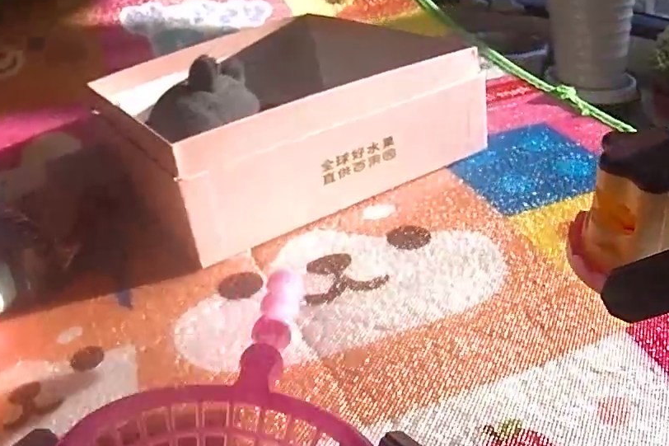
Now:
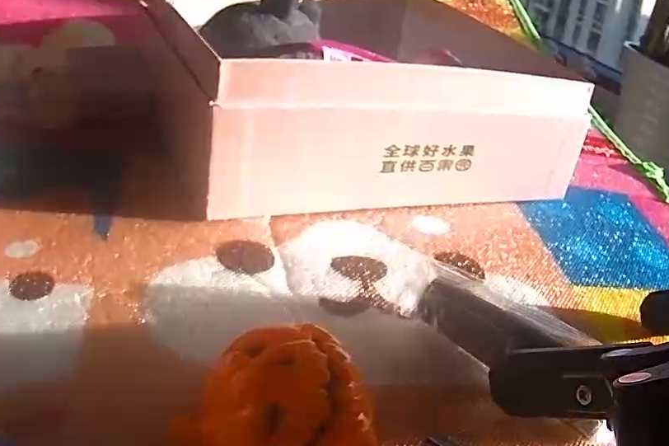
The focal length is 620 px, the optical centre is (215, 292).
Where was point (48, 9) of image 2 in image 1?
[14, 134]
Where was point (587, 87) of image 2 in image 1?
[472, 51]
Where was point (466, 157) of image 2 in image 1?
[389, 147]
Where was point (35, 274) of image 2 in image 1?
[86, 350]
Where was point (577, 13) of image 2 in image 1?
out of view
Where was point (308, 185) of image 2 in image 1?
[271, 214]
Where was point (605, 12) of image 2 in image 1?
out of view
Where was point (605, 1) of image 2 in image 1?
out of view
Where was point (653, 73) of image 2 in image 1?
out of view
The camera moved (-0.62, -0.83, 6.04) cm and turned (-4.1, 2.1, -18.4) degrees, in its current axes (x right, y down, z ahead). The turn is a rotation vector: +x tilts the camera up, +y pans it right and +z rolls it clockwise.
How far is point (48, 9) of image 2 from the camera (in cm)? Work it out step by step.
In image 1: (14, 134)
Lens distortion: too large to triangulate
Estimated depth ≈ 40.3 cm
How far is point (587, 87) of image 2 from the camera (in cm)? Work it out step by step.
In image 1: (472, 51)
Lens distortion: too large to triangulate
Estimated depth ≈ 25.2 cm
